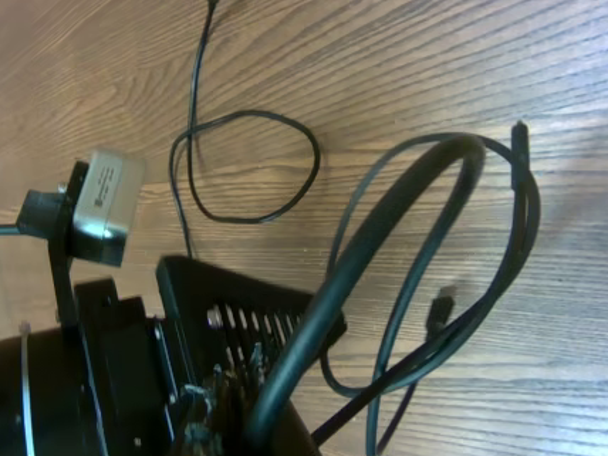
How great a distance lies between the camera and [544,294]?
12.68 inches

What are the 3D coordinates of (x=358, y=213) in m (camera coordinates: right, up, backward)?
(0.043, 0.011, -0.384)

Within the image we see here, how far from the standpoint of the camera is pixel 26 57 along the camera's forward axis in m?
0.626

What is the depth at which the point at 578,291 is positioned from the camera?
311 millimetres

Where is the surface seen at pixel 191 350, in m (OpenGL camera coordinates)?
(-0.037, -0.040, -0.146)

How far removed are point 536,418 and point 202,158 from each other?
362 millimetres

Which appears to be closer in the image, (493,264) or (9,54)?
(493,264)

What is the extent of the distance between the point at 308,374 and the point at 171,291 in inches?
12.76

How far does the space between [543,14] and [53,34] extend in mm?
568

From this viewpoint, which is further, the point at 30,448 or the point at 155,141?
the point at 155,141

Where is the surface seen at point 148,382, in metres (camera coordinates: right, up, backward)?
(-0.052, -0.052, -0.150)

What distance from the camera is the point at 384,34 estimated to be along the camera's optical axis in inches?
13.56

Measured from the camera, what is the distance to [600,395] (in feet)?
1.037

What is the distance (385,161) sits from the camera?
14.30 inches

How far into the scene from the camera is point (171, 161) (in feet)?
1.591

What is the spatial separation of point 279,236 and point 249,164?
0.245 ft

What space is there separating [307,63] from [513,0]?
15.2 cm

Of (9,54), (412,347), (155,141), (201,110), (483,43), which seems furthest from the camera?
(9,54)

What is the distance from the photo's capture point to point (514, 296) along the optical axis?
332 mm

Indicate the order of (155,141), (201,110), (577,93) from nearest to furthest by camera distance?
1. (577,93)
2. (201,110)
3. (155,141)

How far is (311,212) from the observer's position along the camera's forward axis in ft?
1.343

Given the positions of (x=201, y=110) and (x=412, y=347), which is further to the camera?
(x=201, y=110)

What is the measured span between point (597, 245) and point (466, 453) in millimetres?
190
